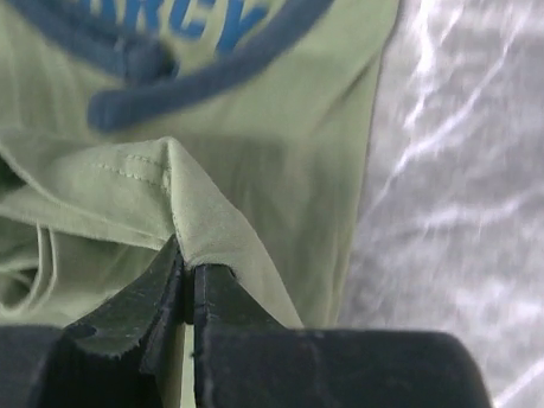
How far forward along the gripper's axis does the navy strap at (135, 58) sit relative to the gripper's fingertips? Answer in cm. Digits only.
10.9

Gripper pointing at the green cloth at (66, 208) with under 2 centimetres of offset from its axis? Return a boolean.
False

How far to go forward till I'm level with the green cloth at (66, 208)? Answer in cm. Digits only.
1.7

Where's the navy strap at (135, 58) relative to the claw, left or right?
left

